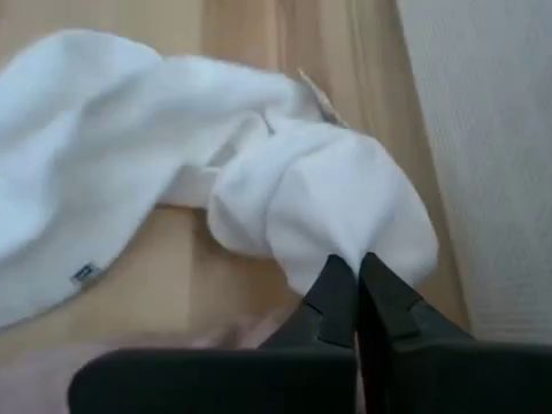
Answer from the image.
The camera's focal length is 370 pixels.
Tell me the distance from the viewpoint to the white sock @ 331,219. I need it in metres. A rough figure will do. 0.11 metres.
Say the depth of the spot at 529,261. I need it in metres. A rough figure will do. 0.15 metres.
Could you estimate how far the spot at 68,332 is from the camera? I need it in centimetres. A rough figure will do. 15 centimetres.
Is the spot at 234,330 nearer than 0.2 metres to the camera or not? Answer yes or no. Yes.
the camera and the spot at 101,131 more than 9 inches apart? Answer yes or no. No.
